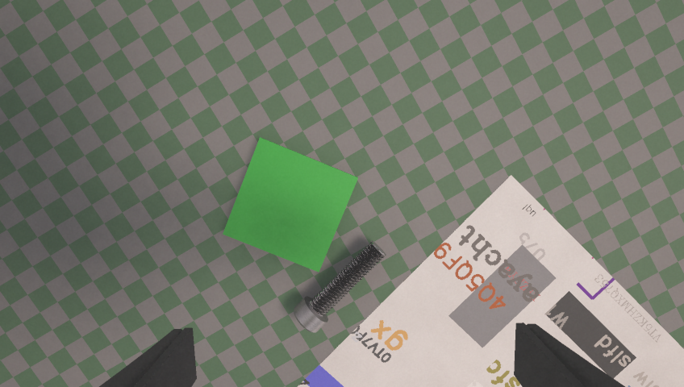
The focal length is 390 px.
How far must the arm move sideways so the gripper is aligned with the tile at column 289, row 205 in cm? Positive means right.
-3
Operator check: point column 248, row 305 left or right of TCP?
left
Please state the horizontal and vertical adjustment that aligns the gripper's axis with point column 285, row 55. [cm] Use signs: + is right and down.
[-3, -9]
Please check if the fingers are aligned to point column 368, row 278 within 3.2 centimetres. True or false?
True.
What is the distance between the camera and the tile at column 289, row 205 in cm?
18
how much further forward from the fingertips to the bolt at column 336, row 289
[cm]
7
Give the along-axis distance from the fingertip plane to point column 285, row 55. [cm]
9
